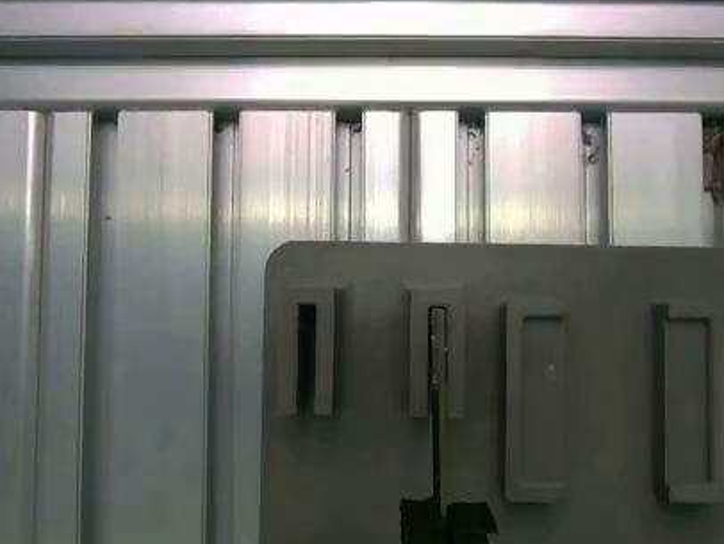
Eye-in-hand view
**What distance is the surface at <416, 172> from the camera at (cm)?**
22.8

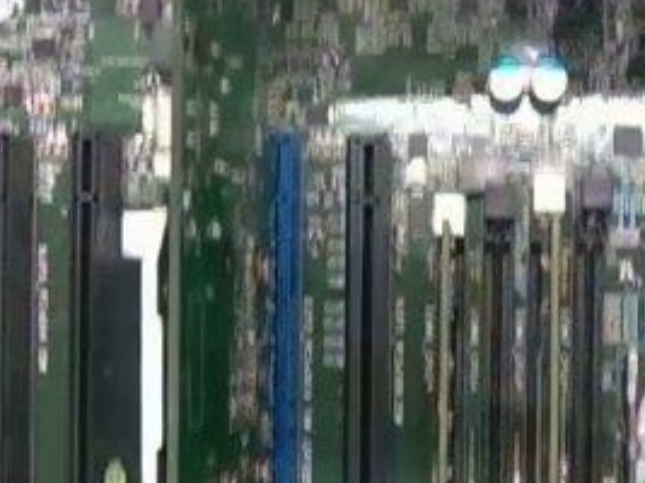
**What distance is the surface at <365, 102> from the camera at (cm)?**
22.2

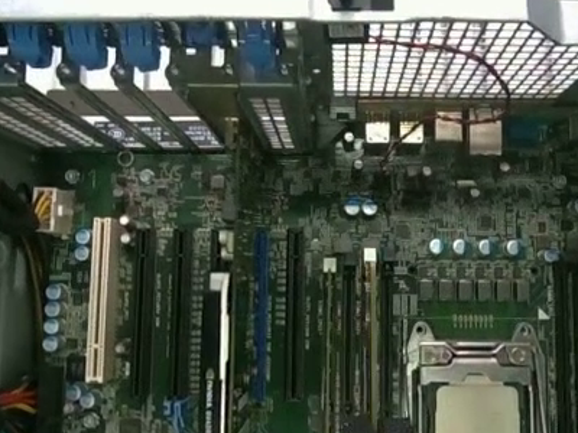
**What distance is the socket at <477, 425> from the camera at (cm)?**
28.6

